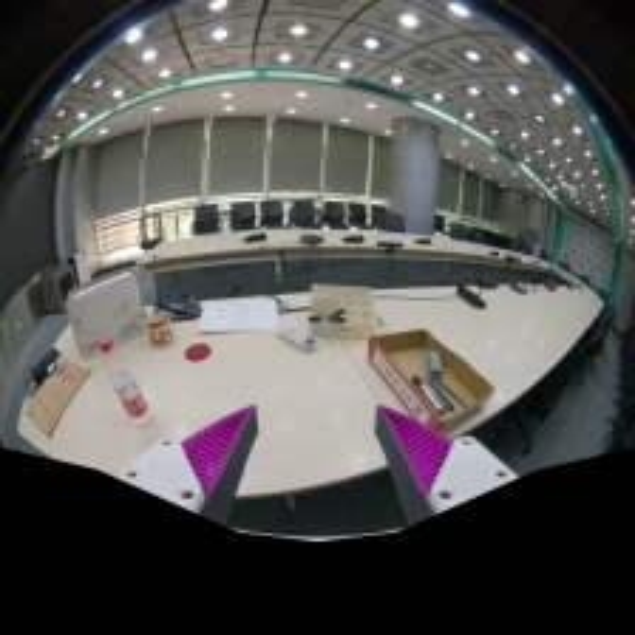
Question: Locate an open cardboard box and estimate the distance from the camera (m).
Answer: (426,369), 0.68 m

